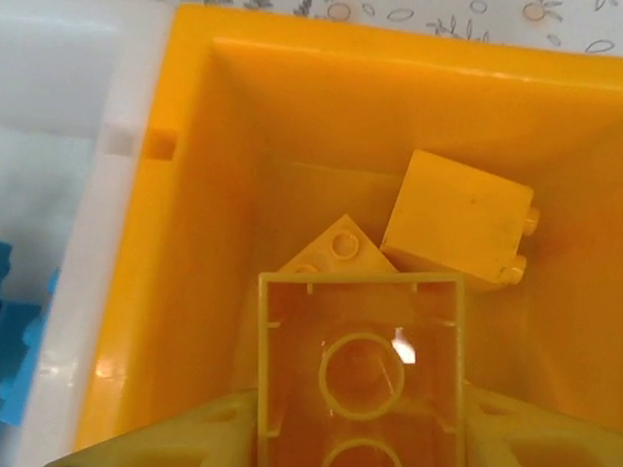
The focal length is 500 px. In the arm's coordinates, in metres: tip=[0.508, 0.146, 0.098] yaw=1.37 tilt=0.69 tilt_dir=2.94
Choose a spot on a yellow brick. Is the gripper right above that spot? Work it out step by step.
Yellow brick: pixel (361, 401)
Where the gripper would land: (357, 411)
Error right in the image ≈ 0.000 m
Error up in the image ≈ 0.004 m
Image right, in the arm's axes = (cos(yaw), sin(yaw)) = (cos(1.37), sin(1.37)) = (0.199, 0.980)
Image up, in the arm's axes = (-sin(yaw), cos(yaw)) = (-0.980, 0.199)
Move = error right × image right + error up × image up = 0.000 × (0.199, 0.980) + 0.004 × (-0.980, 0.199) = (-0.004, 0.001) m
New position = tip + move = (0.508, 0.146) + (-0.004, 0.001) = (0.504, 0.147) m
Distance to move = √((-0.004)² + 0.001²) = 0.004 m
Lined up (within 0.02 m)? 0.004 < 0.02, so yes
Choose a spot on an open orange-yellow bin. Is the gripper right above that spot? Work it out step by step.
Open orange-yellow bin: pixel (195, 235)
Where the gripper would land: (357, 411)
Error right in the image ≈ -0.037 m
Error up in the image ≈ 0.038 m
Image right, in the arm's axes = (cos(yaw), sin(yaw)) = (cos(1.37), sin(1.37)) = (0.199, 0.980)
Image up, in the arm's axes = (-sin(yaw), cos(yaw)) = (-0.980, 0.199)
Move = error right × image right + error up × image up = -0.037 × (0.199, 0.980) + 0.038 × (-0.980, 0.199) = (-0.045, -0.029) m
New position = tip + move = (0.508, 0.146) + (-0.045, -0.029) = (0.463, 0.117) m
Distance to move = √((-0.045)² + (-0.029)²) = 0.054 m
Lined up (within 0.02 m)? 0.054 ≥ 0.02, so no
